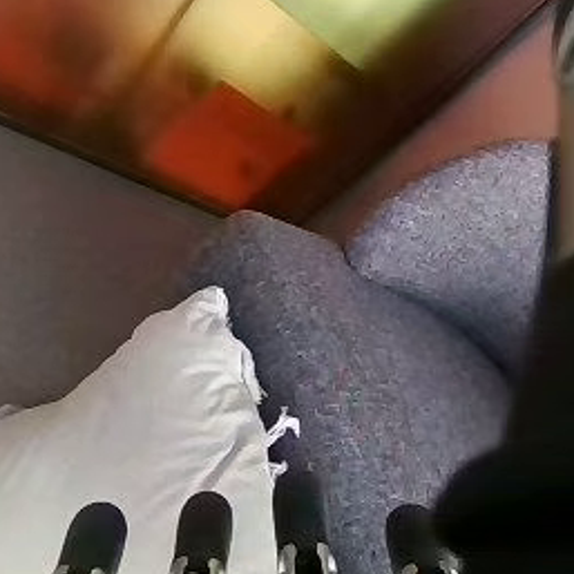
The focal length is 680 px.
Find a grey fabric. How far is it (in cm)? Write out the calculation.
Position in the image: (452, 242)
Edge pixels: (430, 309), (543, 141)
Size in pixels = sqrt((543 - 430)^2 + (309 - 141)^2) = 202 px
True size: about 26.1 cm
Distance = focal length * true size / size in pixels = 680 * 26.1 / 202 = 87.9 cm
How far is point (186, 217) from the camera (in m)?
1.428
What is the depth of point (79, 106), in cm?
122.1
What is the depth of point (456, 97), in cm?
144.0
